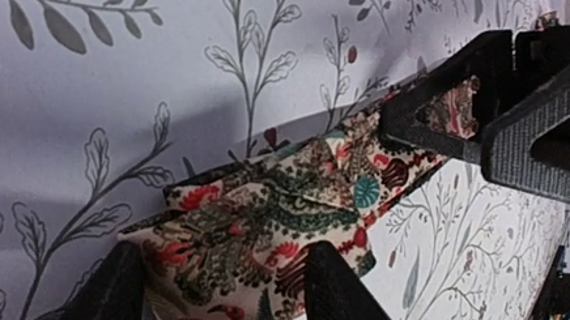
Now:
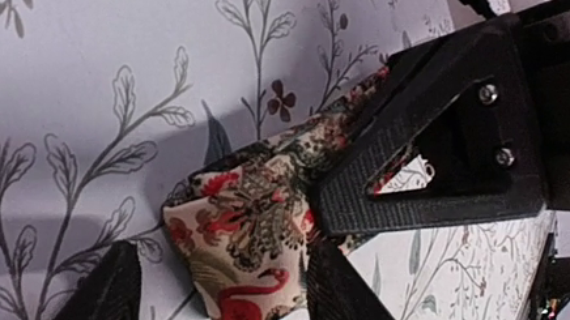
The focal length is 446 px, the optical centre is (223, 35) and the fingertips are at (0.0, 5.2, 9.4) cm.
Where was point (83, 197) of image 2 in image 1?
[52, 261]
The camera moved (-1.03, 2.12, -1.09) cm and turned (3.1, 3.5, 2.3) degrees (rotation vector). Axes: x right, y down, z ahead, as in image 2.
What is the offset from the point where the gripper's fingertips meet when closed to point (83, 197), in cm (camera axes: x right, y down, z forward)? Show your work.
In image 1: (52, 261)
Lens distortion: too large to triangulate
Depth ≈ 9.3 cm
Right of the camera ≈ -3.2 cm
Down from the camera ≈ 3.7 cm
From the fingertips = (right, down, depth) - fingertips = (-3.2, 3.7, 9.3) - (0.0, 5.2, 9.4) = (-3.2, -1.5, -0.1) cm
Would the fingertips close on that exact spot? maybe
